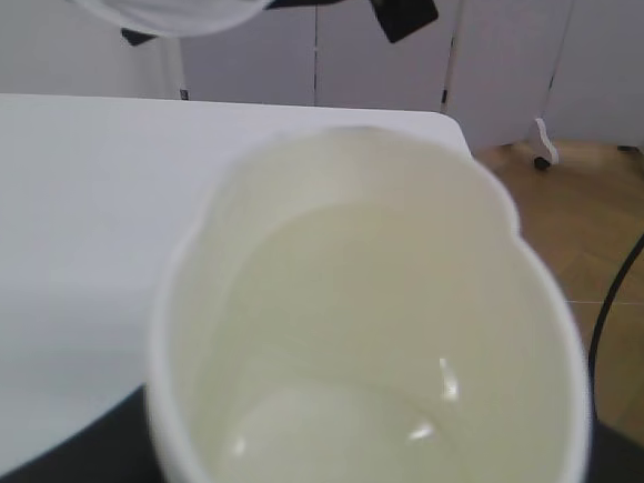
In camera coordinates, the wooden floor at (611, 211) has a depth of 1693 mm.
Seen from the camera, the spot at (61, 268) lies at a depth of 340 mm.
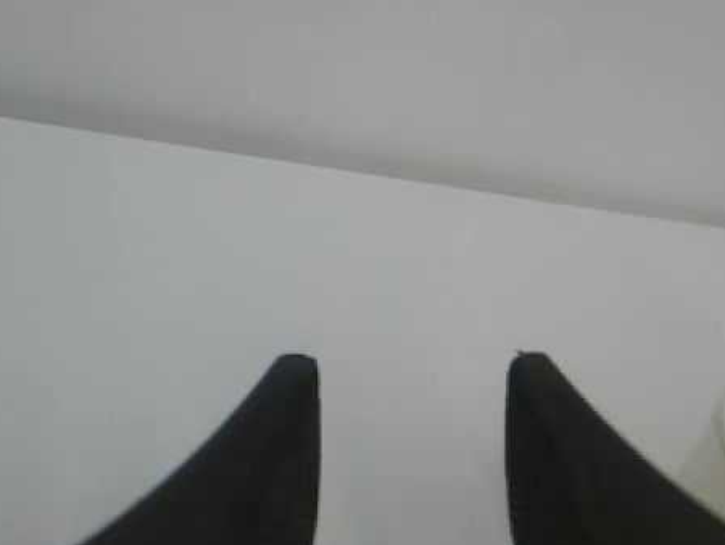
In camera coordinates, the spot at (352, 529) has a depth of 253 mm.
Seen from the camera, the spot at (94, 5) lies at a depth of 363 mm.
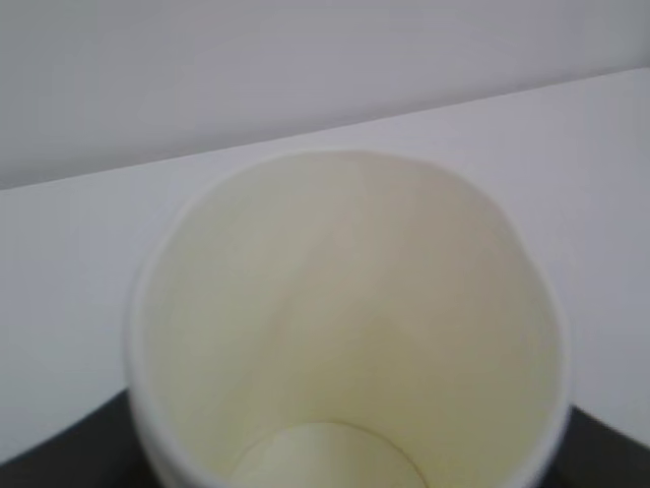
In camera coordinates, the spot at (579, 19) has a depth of 567 mm.
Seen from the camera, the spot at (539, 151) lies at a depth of 417 mm.
